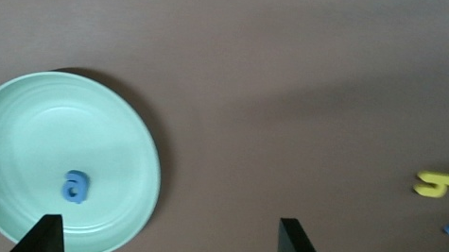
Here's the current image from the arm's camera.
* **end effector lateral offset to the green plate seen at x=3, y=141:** 19.1 cm left
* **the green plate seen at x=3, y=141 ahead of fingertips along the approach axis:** 21.8 cm
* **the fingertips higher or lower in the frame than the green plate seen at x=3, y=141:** lower
